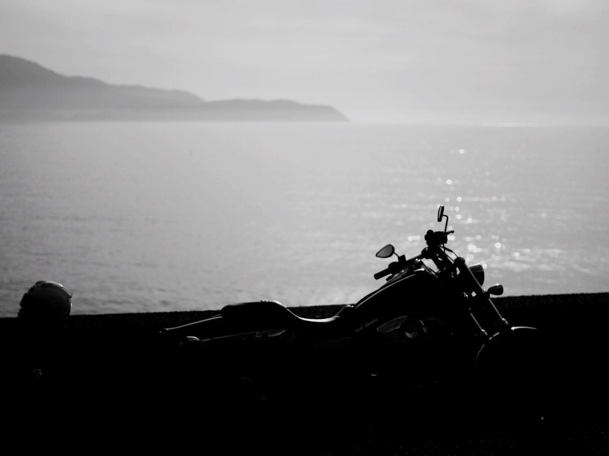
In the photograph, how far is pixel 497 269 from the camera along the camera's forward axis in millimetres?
61651

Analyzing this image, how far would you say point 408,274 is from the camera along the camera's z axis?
16.2 ft

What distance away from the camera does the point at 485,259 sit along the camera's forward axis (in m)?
66.4

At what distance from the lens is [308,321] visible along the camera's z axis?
15.8 feet

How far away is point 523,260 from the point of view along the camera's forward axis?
6727cm

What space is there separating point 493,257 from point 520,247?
770cm

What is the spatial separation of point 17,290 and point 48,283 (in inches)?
2095

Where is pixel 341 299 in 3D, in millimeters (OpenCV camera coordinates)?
(2950, 5678, 50395)

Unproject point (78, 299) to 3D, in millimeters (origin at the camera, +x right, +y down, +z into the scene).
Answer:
(-17997, 5671, 50200)

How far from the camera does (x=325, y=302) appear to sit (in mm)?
48512

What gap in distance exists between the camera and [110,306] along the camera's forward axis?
160 feet

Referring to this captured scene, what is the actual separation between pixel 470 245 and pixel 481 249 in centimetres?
187

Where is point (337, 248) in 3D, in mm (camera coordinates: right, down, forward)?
(3692, 2294, 71337)

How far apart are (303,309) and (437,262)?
2.39m

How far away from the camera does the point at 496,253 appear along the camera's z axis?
68.9 metres

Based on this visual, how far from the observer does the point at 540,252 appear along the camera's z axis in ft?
233

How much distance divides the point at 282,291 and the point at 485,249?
27.4 meters
